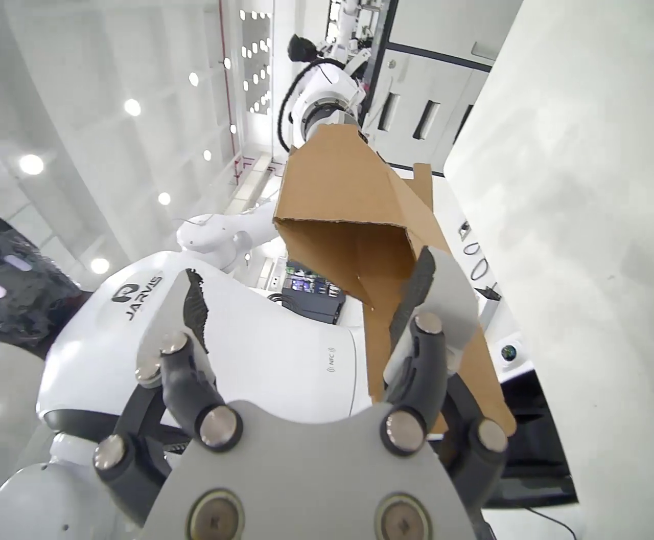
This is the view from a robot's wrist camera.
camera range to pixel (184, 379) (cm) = 7
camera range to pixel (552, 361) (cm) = 27
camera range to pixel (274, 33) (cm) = 540
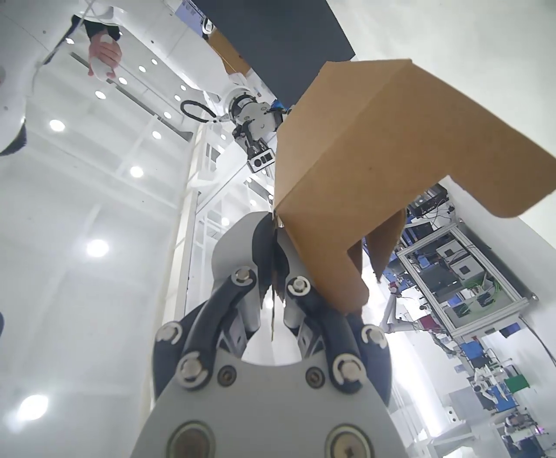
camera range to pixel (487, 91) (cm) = 23
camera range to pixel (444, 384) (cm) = 567
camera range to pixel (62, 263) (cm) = 456
